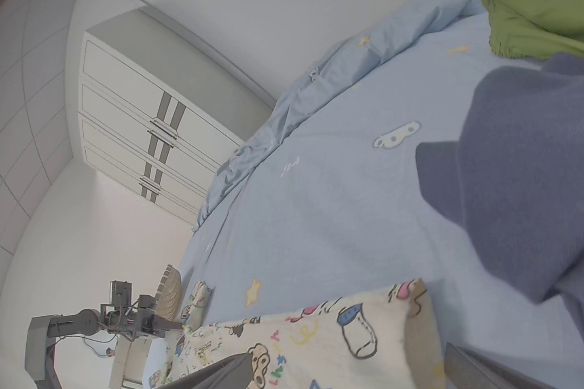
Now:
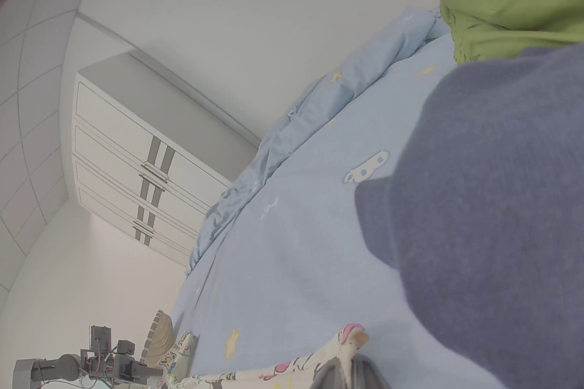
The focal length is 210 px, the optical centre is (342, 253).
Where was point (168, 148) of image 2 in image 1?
[179, 104]
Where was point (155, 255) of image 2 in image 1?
[161, 212]
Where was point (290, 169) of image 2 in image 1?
[312, 129]
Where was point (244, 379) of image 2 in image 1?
[270, 321]
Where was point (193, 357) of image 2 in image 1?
[207, 308]
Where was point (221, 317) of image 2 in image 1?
[239, 269]
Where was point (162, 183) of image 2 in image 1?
[171, 140]
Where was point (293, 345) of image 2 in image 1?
[322, 291]
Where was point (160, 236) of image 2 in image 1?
[167, 193]
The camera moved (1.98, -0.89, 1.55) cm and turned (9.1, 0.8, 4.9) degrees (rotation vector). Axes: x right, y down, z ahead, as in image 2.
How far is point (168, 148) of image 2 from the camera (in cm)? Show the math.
In image 1: (179, 104)
Lens distortion: too large to triangulate
Estimated depth: about 99.5 cm
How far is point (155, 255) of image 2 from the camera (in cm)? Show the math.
In image 1: (161, 212)
Lens distortion: too large to triangulate
Estimated depth: about 186.6 cm
